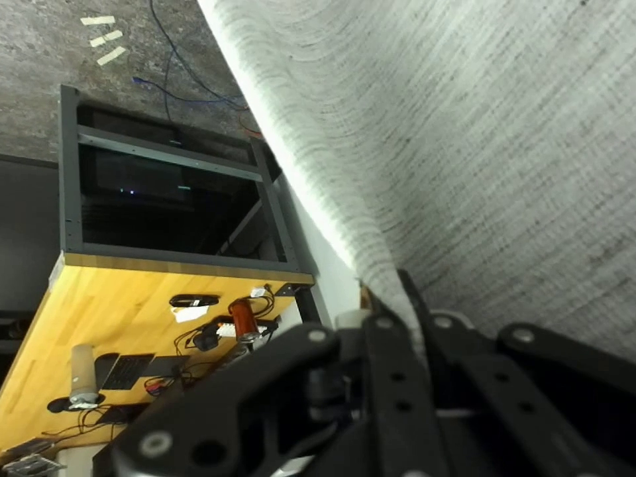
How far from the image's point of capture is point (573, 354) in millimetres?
114

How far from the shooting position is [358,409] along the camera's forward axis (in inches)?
4.86

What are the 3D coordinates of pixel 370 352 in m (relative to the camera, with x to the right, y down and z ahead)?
(0.012, 0.026, 0.111)

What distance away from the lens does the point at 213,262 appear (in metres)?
1.746

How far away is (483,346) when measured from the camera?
0.397 feet

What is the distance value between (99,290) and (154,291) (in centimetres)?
18.4

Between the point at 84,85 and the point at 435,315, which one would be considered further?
the point at 84,85

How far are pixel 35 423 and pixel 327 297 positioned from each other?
1.670 meters

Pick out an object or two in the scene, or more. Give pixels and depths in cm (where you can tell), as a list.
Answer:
- wooden-topped desk (92, 305): 163.0 cm
- curtain (530, 165)

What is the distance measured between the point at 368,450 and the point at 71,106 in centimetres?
203.5

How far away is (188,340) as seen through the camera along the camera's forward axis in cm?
210.1

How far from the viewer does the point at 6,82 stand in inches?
68.69

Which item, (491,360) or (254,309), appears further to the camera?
(254,309)

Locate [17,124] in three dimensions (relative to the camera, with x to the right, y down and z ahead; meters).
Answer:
(-1.220, -0.462, 1.917)

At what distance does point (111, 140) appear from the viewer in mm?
1846

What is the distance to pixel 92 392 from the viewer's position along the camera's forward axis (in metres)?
1.767

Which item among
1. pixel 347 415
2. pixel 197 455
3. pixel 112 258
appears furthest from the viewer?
pixel 112 258

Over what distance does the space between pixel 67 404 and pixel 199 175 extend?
1.261 m
